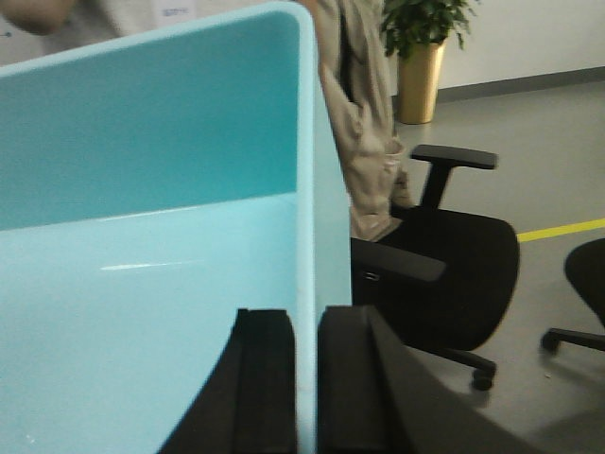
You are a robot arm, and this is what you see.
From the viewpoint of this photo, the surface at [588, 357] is 56.2 in away.
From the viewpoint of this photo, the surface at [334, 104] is 37.9 in away.
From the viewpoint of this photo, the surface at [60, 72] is 8.9 in away.
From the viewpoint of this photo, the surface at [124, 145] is 9.8 in away.
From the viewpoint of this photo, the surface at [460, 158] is 49.4 in away.
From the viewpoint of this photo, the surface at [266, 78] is 8.1 in away.
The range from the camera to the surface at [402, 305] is 40.2 in.
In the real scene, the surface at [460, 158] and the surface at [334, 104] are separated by 18.4 in, point to point.
